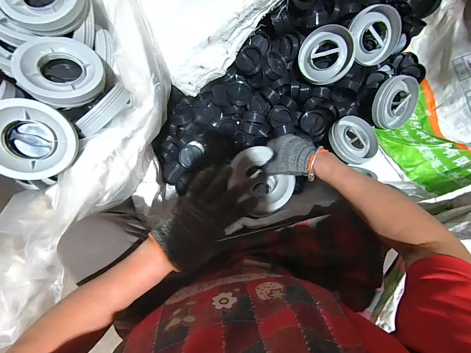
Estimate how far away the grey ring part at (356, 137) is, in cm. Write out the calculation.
Opposite edges: (328, 140), (377, 140)
Real size ≈ 13.4 cm
Size in pixels = 377 − 328 = 49 px
Focal length ≈ 210 px
Depth = focal length × real size ÷ size in pixels = 210 × 13.4 ÷ 49 = 57.4 cm
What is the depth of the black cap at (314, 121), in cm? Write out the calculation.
Opposite edges: (299, 123), (326, 123)
Real size ≈ 7.8 cm
Size in pixels = 326 − 299 = 27 px
Depth = focal length × real size ÷ size in pixels = 210 × 7.8 ÷ 27 = 60.7 cm
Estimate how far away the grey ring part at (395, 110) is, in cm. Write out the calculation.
Opposite edges: (394, 75), (394, 129)
Real size ≈ 14.3 cm
Size in pixels = 129 − 75 = 54 px
Depth = focal length × real size ÷ size in pixels = 210 × 14.3 ÷ 54 = 55.6 cm
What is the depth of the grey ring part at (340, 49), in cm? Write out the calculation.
Opposite edges: (326, 24), (326, 85)
Real size ≈ 15.8 cm
Size in pixels = 85 − 24 = 61 px
Depth = focal length × real size ÷ size in pixels = 210 × 15.8 ÷ 61 = 54.4 cm
